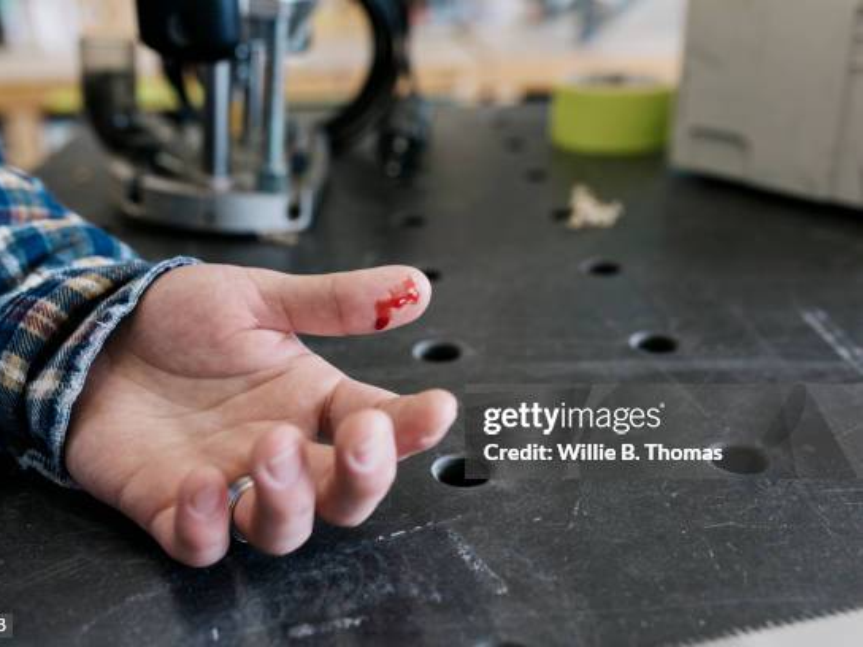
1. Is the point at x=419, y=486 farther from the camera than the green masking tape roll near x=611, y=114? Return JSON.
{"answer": false}
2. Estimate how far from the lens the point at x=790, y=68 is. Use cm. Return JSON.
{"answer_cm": 111.1}
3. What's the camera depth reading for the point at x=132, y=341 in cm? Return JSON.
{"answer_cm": 73.6}
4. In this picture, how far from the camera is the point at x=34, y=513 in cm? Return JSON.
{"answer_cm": 69.0}
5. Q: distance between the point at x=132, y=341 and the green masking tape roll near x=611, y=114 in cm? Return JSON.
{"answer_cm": 70.8}
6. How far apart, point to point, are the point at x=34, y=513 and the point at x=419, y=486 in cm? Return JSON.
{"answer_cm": 19.5}
